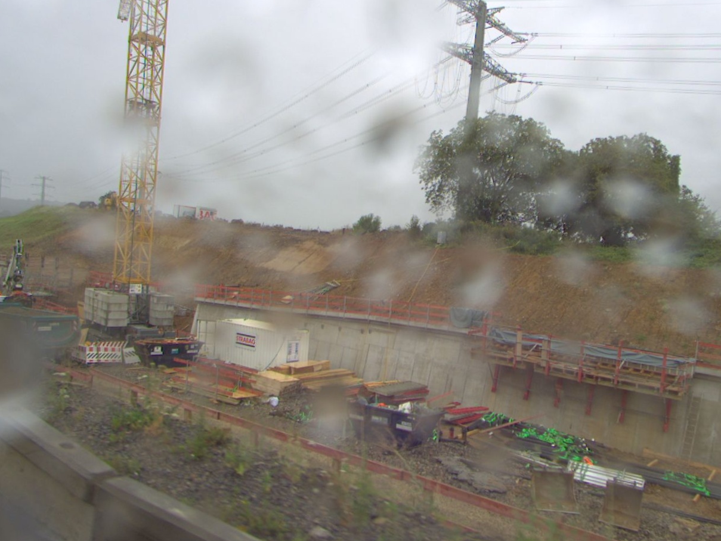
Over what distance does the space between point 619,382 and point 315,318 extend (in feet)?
75.1

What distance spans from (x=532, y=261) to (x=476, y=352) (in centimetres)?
1414

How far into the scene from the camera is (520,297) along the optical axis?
39343mm

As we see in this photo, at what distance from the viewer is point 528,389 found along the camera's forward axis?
31.6 m

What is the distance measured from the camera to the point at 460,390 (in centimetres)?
3469

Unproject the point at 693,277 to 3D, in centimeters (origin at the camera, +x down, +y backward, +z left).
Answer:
(40, -3605, -2133)

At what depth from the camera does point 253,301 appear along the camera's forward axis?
4797 centimetres

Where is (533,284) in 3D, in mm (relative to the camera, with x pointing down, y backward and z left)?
(943, -40639, -12240)

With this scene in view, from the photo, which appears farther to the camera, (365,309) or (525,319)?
(365,309)

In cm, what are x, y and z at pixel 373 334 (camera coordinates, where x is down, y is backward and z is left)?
(421, -3989, -88)

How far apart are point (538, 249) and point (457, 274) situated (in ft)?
22.8

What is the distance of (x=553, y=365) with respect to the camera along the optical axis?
1148 inches

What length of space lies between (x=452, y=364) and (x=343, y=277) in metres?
18.2

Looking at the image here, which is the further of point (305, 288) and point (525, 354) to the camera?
point (305, 288)

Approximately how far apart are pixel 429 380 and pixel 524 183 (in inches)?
1400

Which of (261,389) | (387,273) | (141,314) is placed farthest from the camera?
(387,273)

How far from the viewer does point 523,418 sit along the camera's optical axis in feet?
86.5

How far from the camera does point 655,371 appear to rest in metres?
27.1

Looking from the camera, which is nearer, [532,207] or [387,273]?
[387,273]

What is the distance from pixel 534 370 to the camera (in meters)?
31.9

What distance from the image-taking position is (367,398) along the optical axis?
80.4ft

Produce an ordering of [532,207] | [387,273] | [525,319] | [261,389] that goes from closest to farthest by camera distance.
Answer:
[261,389], [525,319], [387,273], [532,207]

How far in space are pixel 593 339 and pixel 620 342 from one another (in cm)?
649
